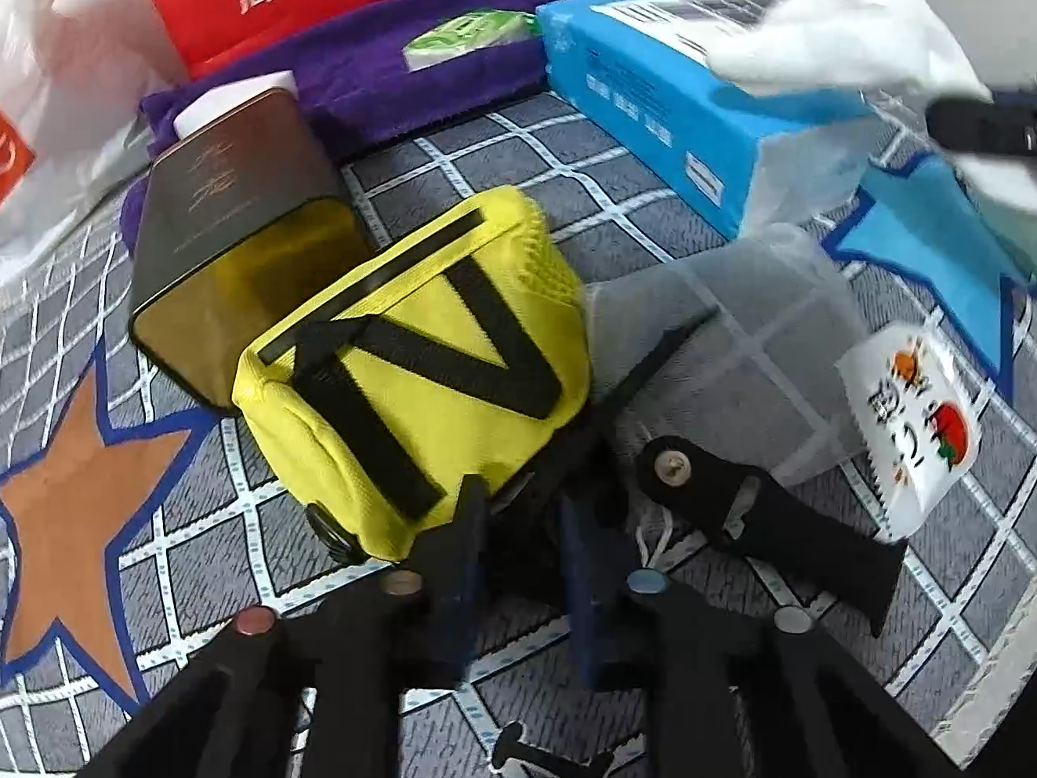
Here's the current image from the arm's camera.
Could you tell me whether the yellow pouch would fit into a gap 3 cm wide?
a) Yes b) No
b) No
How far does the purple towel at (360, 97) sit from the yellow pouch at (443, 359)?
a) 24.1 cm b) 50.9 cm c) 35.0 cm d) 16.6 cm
d) 16.6 cm
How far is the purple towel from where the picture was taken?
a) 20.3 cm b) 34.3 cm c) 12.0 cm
a) 20.3 cm
